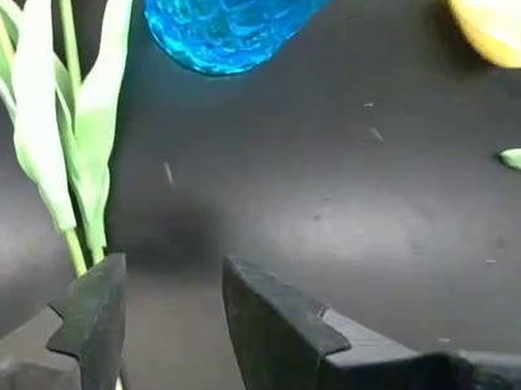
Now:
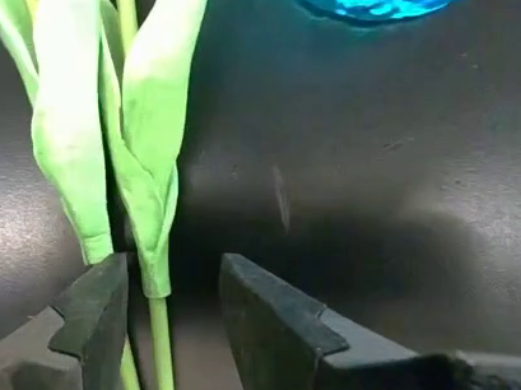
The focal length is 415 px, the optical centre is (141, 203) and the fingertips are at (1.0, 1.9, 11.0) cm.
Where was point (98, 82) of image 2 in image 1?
[57, 114]
